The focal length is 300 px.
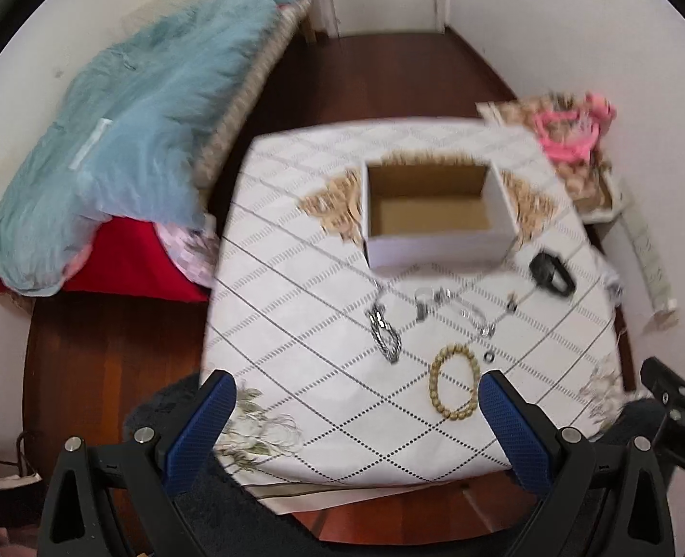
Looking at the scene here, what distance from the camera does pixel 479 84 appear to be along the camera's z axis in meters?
1.269

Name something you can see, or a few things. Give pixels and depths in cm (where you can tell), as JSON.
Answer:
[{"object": "open empty cardboard box", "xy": [430, 214], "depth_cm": 39.4}, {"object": "small ring", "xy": [488, 357]}, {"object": "silver chain", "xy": [382, 330]}, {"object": "black wristband", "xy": [551, 274], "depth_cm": 30.7}, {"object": "patterned cloth", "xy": [305, 344], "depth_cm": 34.7}, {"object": "blue duvet", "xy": [127, 127], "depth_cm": 38.7}]

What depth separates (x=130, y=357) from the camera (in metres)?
0.863

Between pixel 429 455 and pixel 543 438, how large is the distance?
0.258 meters

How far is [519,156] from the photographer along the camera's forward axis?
42.8 cm

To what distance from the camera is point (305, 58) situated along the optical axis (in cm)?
162.4

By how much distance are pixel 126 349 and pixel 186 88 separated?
916mm

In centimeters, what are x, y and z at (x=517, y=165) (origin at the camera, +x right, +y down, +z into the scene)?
(30.0, -19.9, 42.0)

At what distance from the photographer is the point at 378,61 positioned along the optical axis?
1477 millimetres

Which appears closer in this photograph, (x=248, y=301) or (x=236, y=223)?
(x=248, y=301)

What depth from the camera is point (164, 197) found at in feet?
1.377

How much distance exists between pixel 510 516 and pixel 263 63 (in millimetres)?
1574

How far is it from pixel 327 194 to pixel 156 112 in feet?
1.240

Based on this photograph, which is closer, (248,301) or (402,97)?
(248,301)

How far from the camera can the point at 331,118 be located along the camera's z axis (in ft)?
4.044

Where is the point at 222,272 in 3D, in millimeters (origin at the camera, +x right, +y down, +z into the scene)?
(-176, -10, 409)

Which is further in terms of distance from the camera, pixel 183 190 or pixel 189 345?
pixel 189 345

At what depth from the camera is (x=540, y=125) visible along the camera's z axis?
0.720 metres
